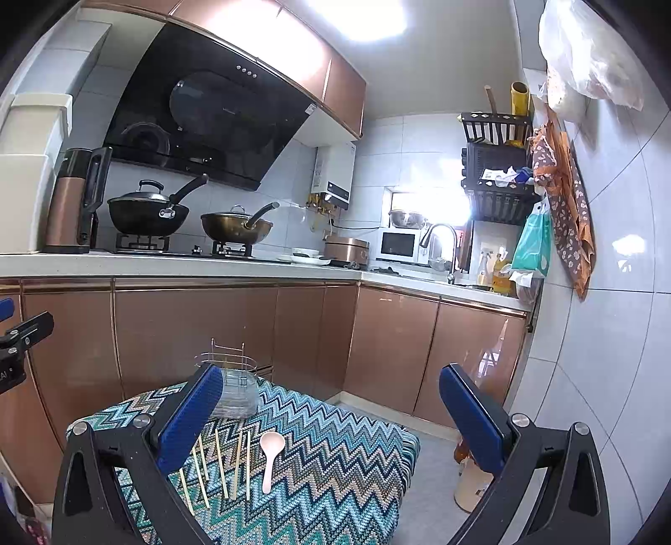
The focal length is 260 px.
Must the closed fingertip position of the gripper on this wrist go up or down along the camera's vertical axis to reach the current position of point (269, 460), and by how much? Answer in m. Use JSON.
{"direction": "down", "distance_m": 0.275}

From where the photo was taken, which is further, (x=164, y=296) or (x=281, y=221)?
(x=281, y=221)

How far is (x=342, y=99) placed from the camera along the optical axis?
1.208 m

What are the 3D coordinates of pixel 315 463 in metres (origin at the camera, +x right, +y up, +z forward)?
(-0.029, -0.327, 0.414)

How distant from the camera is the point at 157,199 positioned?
0.616 m

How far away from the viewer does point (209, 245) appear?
122.4cm

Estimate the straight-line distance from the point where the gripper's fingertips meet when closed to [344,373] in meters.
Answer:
1.398

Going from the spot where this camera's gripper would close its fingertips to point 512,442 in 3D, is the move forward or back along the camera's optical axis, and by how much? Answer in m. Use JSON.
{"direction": "back", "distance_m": 0.070}

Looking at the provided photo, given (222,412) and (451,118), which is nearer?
(222,412)

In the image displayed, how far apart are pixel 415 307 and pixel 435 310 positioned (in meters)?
0.100

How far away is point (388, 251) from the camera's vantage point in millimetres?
1858

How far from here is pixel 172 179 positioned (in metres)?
0.961

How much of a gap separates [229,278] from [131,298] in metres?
0.309

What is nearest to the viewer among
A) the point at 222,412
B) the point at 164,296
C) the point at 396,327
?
the point at 222,412

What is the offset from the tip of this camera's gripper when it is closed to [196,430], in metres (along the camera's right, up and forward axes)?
(-0.056, -0.020, -0.046)

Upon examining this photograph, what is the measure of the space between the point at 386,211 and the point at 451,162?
2.139ft

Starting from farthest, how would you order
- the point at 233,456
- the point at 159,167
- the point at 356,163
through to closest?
the point at 356,163 → the point at 159,167 → the point at 233,456

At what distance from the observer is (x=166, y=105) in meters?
0.631

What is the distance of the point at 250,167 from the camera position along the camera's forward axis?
118.6 centimetres

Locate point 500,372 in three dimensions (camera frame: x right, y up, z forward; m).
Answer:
(0.802, -0.382, 0.987)

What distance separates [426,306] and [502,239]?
834mm

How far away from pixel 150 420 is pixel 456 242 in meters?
1.686

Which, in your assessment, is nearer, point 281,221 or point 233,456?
point 233,456

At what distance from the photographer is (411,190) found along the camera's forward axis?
1764 millimetres

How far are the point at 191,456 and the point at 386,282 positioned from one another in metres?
1.156

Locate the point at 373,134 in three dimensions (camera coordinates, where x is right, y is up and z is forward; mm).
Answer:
(363, 1363, 1912)

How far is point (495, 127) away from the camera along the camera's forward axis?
40.59 inches
